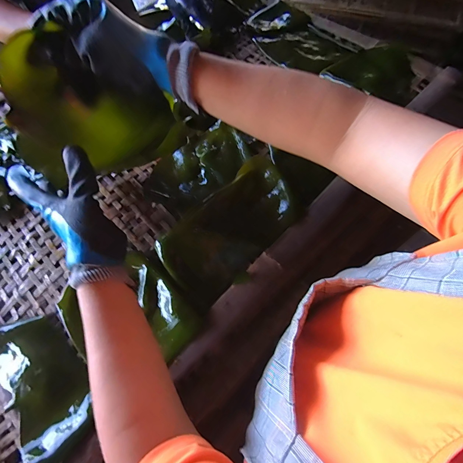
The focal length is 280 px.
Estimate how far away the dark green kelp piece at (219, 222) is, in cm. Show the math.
Edges: (176, 282), (285, 179)
Physical size ≈ 24.4 cm
Size in the image = √((285 - 176)² + (282 - 179)²) = 150 px
Depth = focal length · physical size / size in the image = 280 · 24.4 / 150 = 45.5 cm
